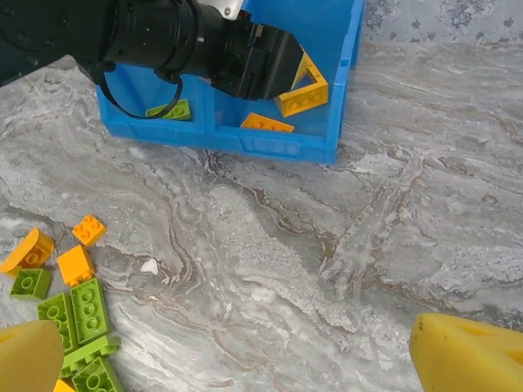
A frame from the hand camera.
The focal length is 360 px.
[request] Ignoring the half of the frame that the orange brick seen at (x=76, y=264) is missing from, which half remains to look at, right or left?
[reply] left
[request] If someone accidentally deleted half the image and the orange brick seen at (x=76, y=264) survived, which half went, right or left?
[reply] right
